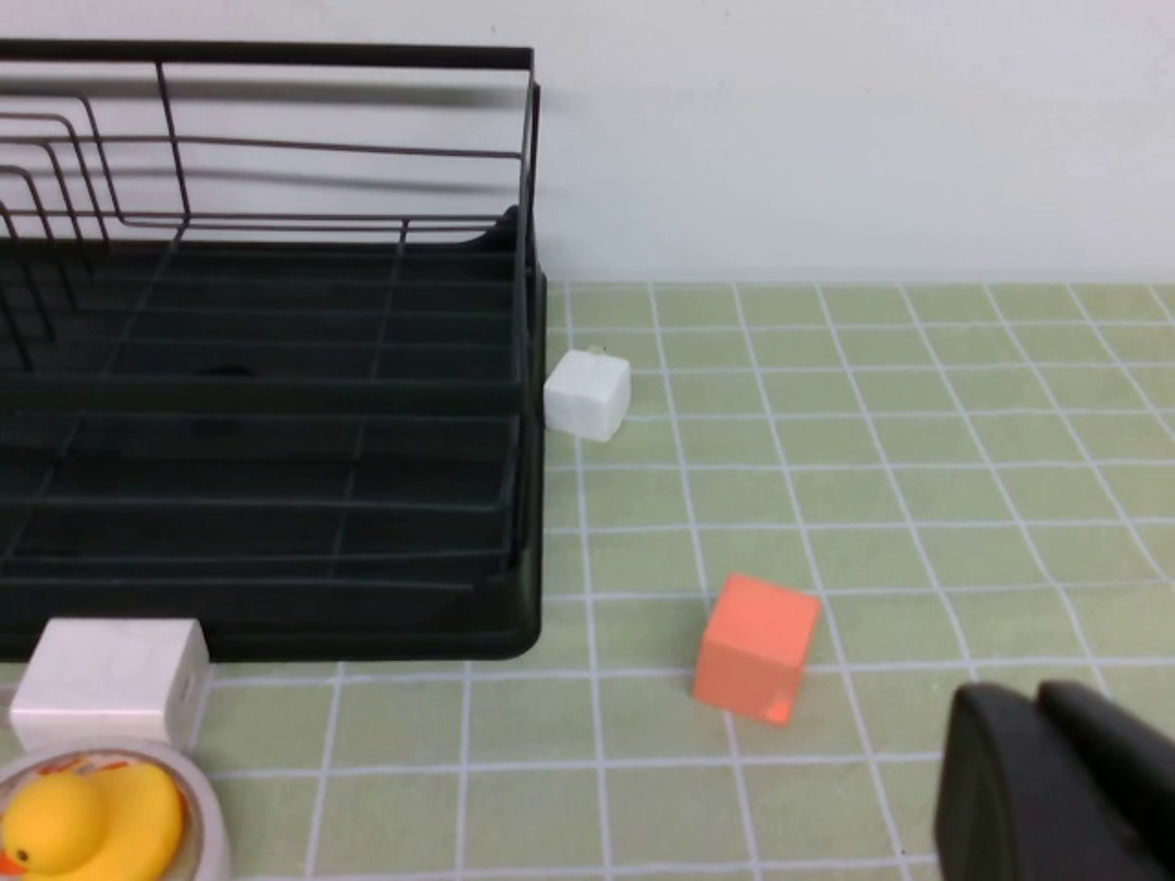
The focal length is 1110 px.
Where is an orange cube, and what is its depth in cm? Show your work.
Pixel: (757, 648)
Opposite edges: (737, 713), (772, 583)
Apparent span = sqrt((772 - 737)^2 + (713 - 583)^2) = 135 px
Physical span ≈ 4.9 cm
Depth = focal length * physical span / apparent span = 1110 * 4.9 / 135 = 40.3 cm
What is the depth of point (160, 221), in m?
0.636
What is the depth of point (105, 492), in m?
0.462
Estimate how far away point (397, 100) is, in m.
0.598
